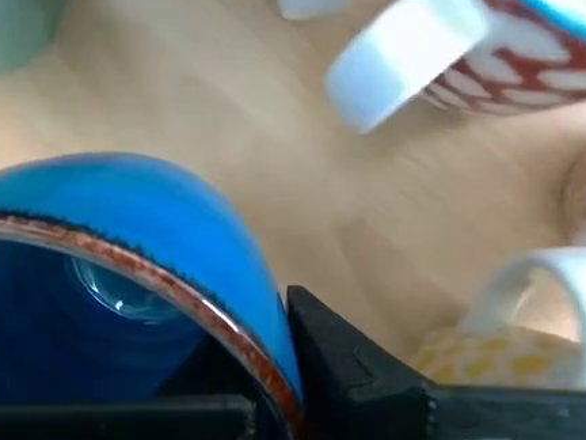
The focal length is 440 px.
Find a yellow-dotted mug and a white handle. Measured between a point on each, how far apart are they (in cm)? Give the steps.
Yellow-dotted mug: at (489, 352), depth ≈ 13.3 cm
White handle: at (432, 26), depth ≈ 9.2 cm
Offset across the image ≈ 8.7 cm
Depth offset = 13.3 - 9.2 = 4.1 cm
Total distance = √(offset across the image² + depth offset²) = √(8.7² + 4.1²) = 9.6 cm
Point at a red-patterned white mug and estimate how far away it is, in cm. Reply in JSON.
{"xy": [508, 49], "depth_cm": 9.5}
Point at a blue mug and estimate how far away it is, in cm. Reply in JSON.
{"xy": [37, 287], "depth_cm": 13.2}
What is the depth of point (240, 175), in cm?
19.4
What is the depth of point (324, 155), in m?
0.19
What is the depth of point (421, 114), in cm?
18.2
